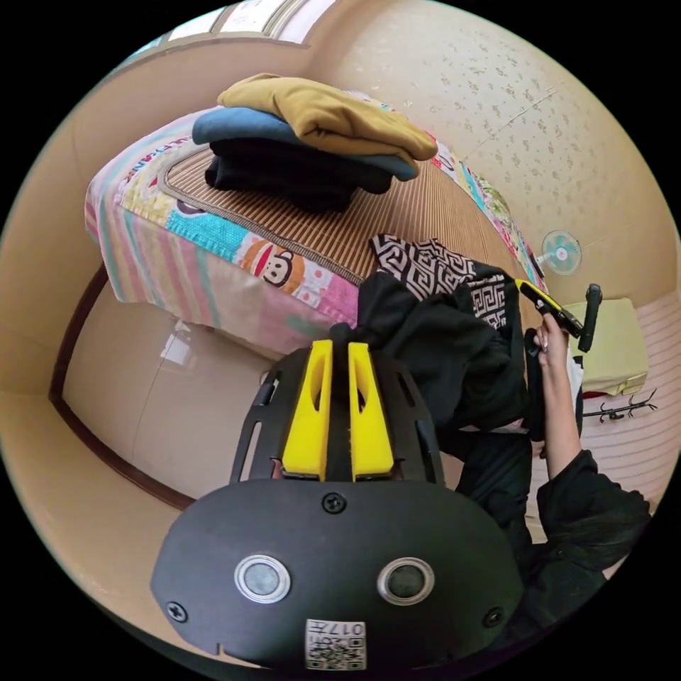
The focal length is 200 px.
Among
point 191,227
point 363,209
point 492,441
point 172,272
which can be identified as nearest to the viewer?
point 191,227

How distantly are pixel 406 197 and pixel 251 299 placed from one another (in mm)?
419

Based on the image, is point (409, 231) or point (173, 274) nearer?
point (173, 274)

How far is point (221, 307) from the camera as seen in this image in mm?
277

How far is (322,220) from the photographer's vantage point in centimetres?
25.0

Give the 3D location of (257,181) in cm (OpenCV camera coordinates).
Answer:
(-10.3, -20.0, 17.8)

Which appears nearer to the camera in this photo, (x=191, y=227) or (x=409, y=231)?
(x=191, y=227)

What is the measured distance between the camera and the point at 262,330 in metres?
0.309

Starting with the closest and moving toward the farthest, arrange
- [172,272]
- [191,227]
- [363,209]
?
[191,227] < [172,272] < [363,209]

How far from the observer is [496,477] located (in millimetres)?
457

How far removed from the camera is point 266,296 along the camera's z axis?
0.237m

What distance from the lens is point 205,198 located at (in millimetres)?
177

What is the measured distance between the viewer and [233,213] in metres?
0.192

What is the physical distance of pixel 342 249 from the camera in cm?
25.1

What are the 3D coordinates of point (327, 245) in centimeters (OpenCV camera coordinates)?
(-2.1, -13.2, 24.0)

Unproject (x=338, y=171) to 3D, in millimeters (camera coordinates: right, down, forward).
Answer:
(-7, -219, 191)

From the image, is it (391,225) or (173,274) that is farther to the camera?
(391,225)

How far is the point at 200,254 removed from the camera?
0.193 meters

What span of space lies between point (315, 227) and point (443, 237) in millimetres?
337

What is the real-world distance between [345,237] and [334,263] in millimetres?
59

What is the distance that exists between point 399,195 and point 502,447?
0.839m

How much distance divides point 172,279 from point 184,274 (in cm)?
4.0

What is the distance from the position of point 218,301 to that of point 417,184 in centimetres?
59.7
